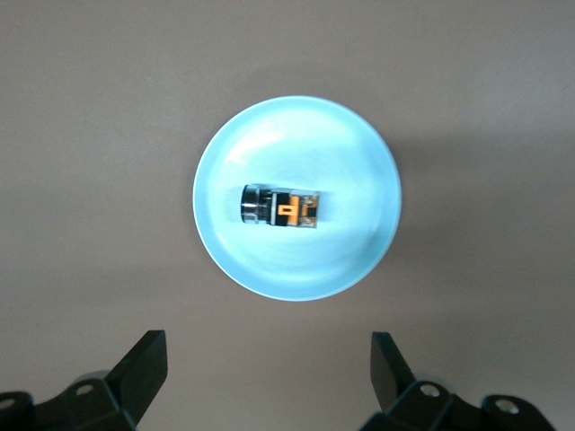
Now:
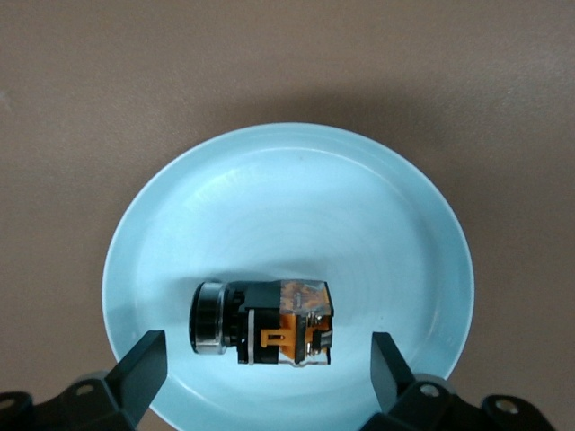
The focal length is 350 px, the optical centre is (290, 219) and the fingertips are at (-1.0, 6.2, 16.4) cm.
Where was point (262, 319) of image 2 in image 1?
[280, 199]
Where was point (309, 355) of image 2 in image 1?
[304, 222]
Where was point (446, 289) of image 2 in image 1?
[386, 198]
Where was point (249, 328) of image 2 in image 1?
[272, 202]
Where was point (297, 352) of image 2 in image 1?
[298, 219]
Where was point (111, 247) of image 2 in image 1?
[200, 164]
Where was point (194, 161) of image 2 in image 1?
[247, 116]
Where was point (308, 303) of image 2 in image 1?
[305, 194]
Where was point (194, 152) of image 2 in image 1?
[247, 110]
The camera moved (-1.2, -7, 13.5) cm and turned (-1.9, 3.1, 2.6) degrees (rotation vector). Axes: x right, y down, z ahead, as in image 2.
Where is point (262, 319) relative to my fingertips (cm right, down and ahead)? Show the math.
Match in image 1: (280, 199)
Lens distortion: small
Corrected for the turn = (280, 199) rotated by (1.9, -3.1, -2.6) degrees = (260, 188)
Parallax in y = 188 - 319 = -131 px
Pixels from centre = 188 - 219 = -31 px
Depth = (focal length * move down - pixels from centre * move ahead) / parallax = (350 * (-7) - (-31) * 13.5) / (-131) = (-2450 - (-418.5)) / (-131) = -2031.5 / (-131) = 15.5 cm
Right of the camera = (x - centre x) * depth / focal length = (262 - 290) * 15.5 / 350 = -1.2 cm
Down from the camera = (y - centre y) * depth / focal length = (319 - 219) * 15.5 / 350 = 4.4 cm
Offset = (right, down, depth) - fingertips = (-1.2, 4.4, 15.5) - (-1.0, 6.2, 16.4) = (-0.2, -1.8, -0.9) cm
Would closing now pinch that exact spot? no
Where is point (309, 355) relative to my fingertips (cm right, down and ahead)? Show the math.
Match in image 1: (304, 222)
Lens distortion: small
Corrected for the turn = (304, 222) rotated by (1.9, -3.1, -2.6) degrees = (285, 210)
Parallax in y = 210 - 355 = -145 px
Pixels from centre = 210 - 219 = -9 px
Depth = (focal length * move down - pixels from centre * move ahead) / parallax = (350 * (-7) - (-9) * 13.5) / (-145) = (-2450 - (-121.5)) / (-145) = -2328.5 / (-145) = 16.1 cm
Right of the camera = (x - centre x) * depth / focal length = (309 - 290) * 16.1 / 350 = 0.9 cm
Down from the camera = (y - centre y) * depth / focal length = (355 - 219) * 16.1 / 350 = 6.3 cm
Offset = (right, down, depth) - fingertips = (0.9, 6.3, 16.1) - (-1.0, 6.2, 16.4) = (1.9, 0.1, -0.3) cm
Would closing now pinch that exact spot? yes
